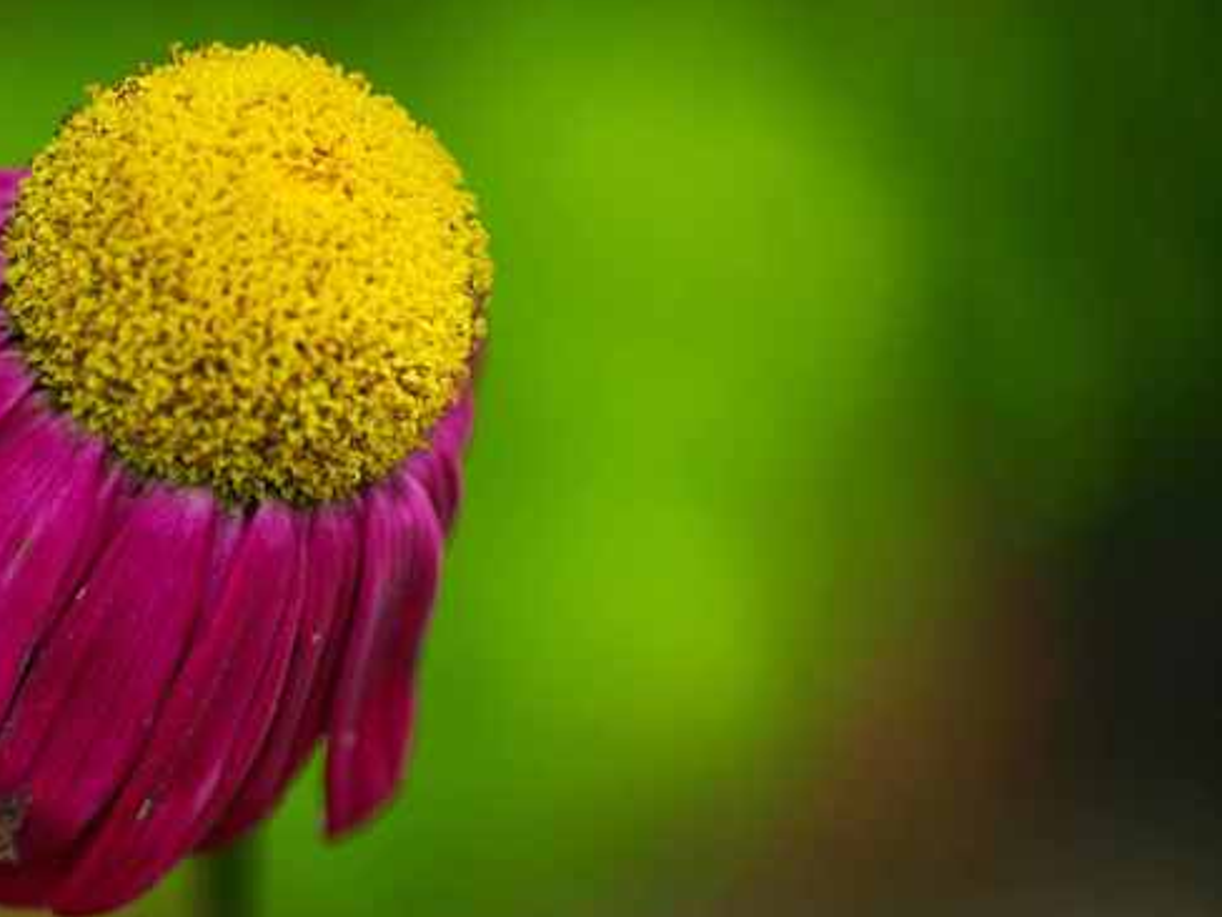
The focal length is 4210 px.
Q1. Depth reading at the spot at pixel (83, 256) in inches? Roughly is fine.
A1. About 7 in.

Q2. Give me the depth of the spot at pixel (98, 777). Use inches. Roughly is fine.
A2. Roughly 7 in.

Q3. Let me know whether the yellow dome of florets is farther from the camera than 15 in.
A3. no

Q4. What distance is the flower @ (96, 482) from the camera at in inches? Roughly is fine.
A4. Depth: 7 in.

